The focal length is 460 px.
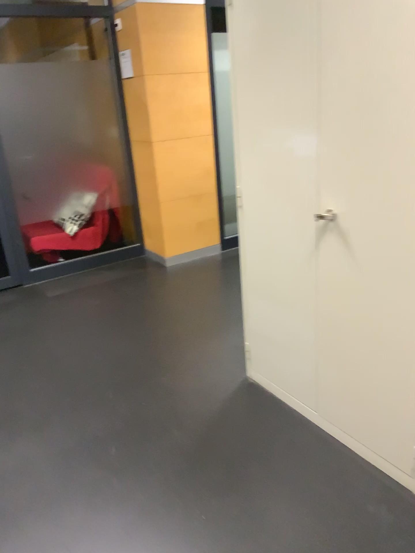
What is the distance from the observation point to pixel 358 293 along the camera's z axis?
1628 millimetres

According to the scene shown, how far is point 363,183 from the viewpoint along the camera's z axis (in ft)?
4.89

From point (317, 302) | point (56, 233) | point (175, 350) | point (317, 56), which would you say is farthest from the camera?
point (56, 233)

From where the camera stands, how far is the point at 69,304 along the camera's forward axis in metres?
3.46

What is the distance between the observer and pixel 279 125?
5.73 ft

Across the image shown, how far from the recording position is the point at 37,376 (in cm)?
256

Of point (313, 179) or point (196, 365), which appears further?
point (196, 365)

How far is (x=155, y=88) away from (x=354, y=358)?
280cm

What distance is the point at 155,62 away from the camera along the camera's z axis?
11.8ft

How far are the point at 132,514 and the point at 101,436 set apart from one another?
1.53 feet

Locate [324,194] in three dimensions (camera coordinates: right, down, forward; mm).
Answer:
(420, -271, 1646)

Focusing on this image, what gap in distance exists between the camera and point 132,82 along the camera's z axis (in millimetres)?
3742

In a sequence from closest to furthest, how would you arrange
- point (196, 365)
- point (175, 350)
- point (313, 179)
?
point (313, 179)
point (196, 365)
point (175, 350)

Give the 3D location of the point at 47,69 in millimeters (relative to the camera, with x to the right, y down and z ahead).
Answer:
(-1259, -1595, 3656)

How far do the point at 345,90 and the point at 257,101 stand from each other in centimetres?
45

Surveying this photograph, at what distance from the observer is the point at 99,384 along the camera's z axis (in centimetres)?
244

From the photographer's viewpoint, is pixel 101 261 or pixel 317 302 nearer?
pixel 317 302

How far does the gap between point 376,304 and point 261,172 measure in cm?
71

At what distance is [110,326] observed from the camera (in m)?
3.09

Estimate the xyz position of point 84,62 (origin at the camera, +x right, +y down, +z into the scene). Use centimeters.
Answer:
(-102, -173, 385)

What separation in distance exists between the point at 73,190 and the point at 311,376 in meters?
2.86

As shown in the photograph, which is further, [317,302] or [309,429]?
[309,429]

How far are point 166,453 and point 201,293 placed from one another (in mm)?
1672
